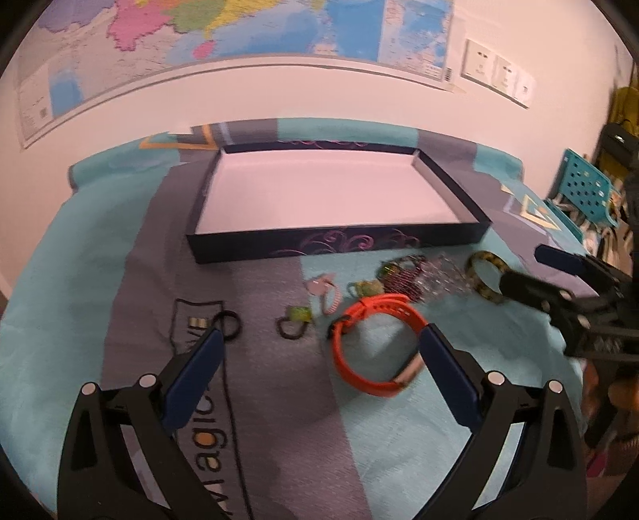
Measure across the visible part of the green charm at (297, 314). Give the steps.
Physical size: about 1.7 cm
Edge pixels: (286, 314), (312, 314)
Size in pixels = 312 - 286 = 26 px
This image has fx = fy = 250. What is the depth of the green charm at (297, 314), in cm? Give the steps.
Depth = focal length * physical size / size in pixels = 250 * 1.7 / 26 = 16.3 cm
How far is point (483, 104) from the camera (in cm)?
36.6
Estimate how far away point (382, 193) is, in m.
0.287
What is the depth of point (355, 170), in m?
0.320
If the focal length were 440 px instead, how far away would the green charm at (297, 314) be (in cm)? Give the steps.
Depth = focal length * physical size / size in pixels = 440 * 1.7 / 26 = 28.8 cm
